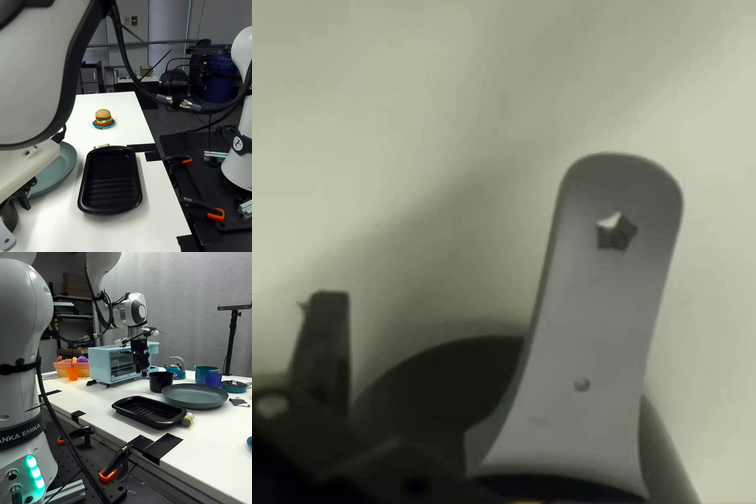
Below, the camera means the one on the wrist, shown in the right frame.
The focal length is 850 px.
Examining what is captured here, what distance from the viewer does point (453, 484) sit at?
9.3 centimetres

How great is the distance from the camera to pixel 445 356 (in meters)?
0.26

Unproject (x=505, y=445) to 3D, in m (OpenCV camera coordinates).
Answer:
(0.000, 0.040, 0.178)

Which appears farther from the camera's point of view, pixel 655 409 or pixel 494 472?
pixel 655 409

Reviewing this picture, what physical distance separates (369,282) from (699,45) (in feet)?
0.37

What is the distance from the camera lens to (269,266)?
0.798ft

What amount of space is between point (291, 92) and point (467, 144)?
0.05 m

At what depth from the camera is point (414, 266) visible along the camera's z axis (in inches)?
9.74

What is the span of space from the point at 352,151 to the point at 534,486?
0.10 m

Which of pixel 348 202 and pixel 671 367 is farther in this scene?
pixel 671 367

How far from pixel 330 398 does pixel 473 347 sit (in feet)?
0.44

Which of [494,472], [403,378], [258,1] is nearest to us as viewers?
[494,472]

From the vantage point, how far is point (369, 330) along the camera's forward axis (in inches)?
10.06

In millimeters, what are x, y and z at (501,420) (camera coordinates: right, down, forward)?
(-1, 35, 180)

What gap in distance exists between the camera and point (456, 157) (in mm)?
233

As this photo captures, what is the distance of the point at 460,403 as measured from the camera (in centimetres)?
24.0

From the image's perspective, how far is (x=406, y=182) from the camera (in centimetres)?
23.5

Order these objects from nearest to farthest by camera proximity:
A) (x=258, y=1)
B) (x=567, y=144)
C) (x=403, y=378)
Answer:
(x=258, y=1) → (x=567, y=144) → (x=403, y=378)

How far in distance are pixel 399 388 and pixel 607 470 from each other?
0.09 meters

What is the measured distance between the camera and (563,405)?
0.17m

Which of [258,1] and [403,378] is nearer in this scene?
[258,1]

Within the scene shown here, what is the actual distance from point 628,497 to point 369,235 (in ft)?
0.34

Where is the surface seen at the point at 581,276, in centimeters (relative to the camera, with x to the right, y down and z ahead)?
(1.4, 0.5, 16.4)
